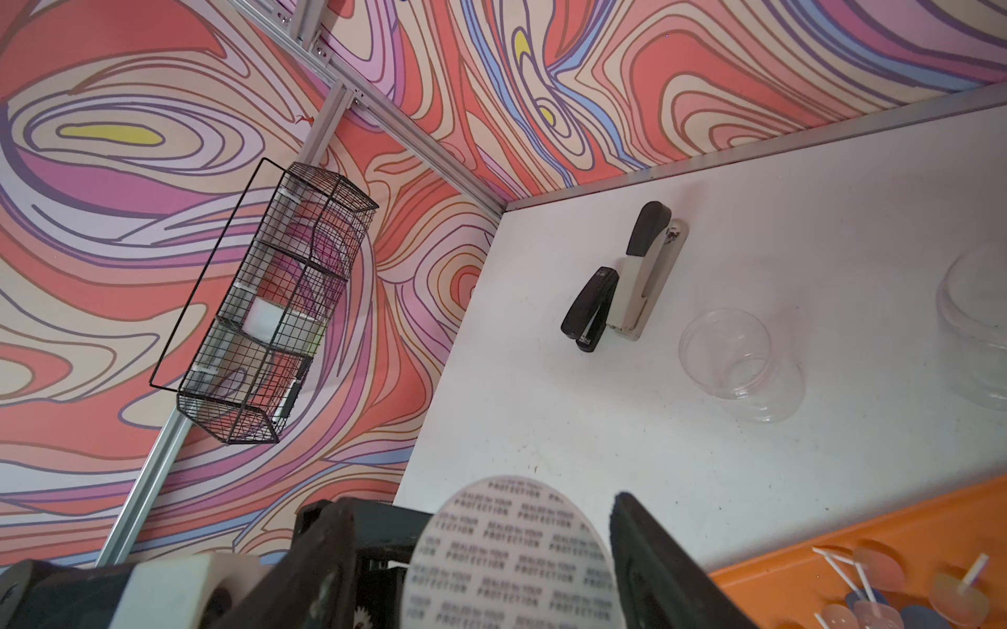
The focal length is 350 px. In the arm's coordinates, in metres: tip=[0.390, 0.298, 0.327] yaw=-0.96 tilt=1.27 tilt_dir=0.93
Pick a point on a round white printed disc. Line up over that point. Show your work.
Round white printed disc: at (512, 564)
Where the gripper would land: (488, 514)
Gap right in the picture ~ 0.008 m
Gap up in the picture ~ -0.012 m
Picture right, in the arm's axes = (cos(yaw), sin(yaw)) = (cos(-0.96), sin(-0.96)) = (0.574, -0.819)
Picture up, in the arm's axes = (-sin(yaw), cos(yaw)) = (0.819, 0.574)
Move = gap right * picture right + gap up * picture up = 0.008 * (0.574, -0.819) + (-0.012) * (0.819, 0.574) = (-0.005, -0.013) m
Goal = tip + move = (0.390, 0.298) + (-0.005, -0.013) = (0.385, 0.285) m
Distance to move = sqrt((-0.005)**2 + (-0.013)**2) = 0.014 m
Lined up before the move (within 0.02 m)? 0.014 < 0.02, so yes
